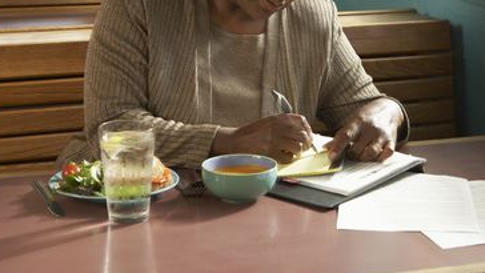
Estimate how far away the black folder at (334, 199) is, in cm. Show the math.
Opposite edges: (271, 191), (423, 172)
True size: about 27.0 cm
Apparent size = sqrt((423 - 271)^2 + (191 - 172)^2) = 153 px
Focal length: about 970 px
Depth = focal length * true size / apparent size = 970 * 27.0 / 153 = 171.2 cm
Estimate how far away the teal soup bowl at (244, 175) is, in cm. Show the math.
Opposite edges: (201, 178), (277, 178)
True size: about 13.0 cm
Apparent size = 277 - 201 = 76 px
Depth = focal length * true size / apparent size = 970 * 13.0 / 76 = 165.9 cm
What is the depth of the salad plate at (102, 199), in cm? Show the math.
Opposite edges: (47, 186), (178, 184)
True size: about 22.6 cm
Apparent size = sqrt((178 - 47)^2 + (186 - 184)^2) = 131 px
Depth = focal length * true size / apparent size = 970 * 22.6 / 131 = 167.3 cm
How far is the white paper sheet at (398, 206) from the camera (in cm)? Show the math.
Opposite edges: (338, 207), (475, 208)
True size: about 23.5 cm
Apparent size = sqrt((475 - 338)^2 + (208 - 207)^2) = 137 px
Depth = focal length * true size / apparent size = 970 * 23.5 / 137 = 166.4 cm
